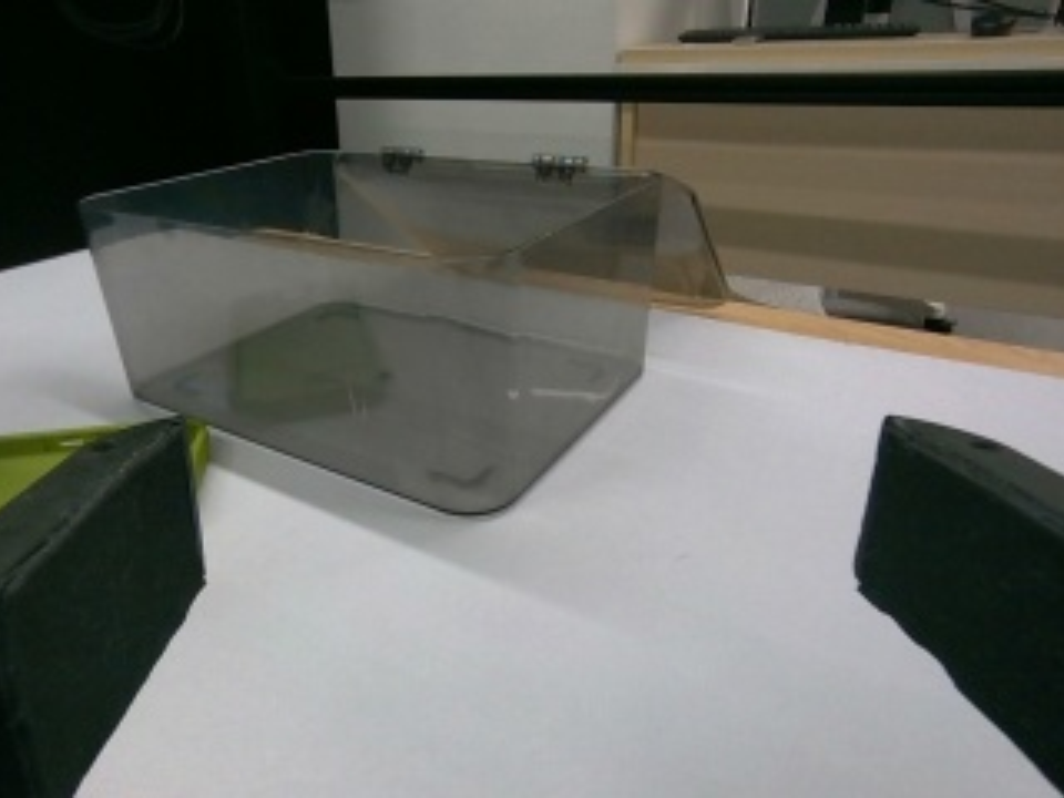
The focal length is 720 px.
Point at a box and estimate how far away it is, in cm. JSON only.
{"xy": [380, 307], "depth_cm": 24.1}
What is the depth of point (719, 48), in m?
1.28
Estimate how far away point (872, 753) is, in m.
0.17
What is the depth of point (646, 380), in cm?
35.9
